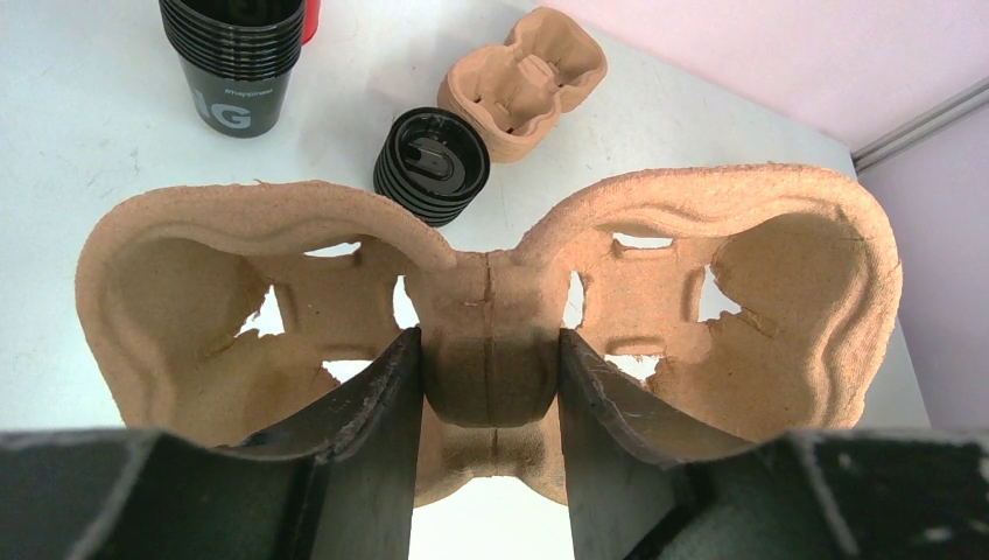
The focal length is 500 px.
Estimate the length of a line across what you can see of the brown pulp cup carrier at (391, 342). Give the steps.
Real size ≈ 19.6 cm
Opposite edges: (93, 353), (893, 324)
Apparent size = √((893 − 93)² + (353 − 324)²) = 801 px
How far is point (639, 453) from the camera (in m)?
0.07
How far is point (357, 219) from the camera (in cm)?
11.0
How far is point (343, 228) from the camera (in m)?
0.11
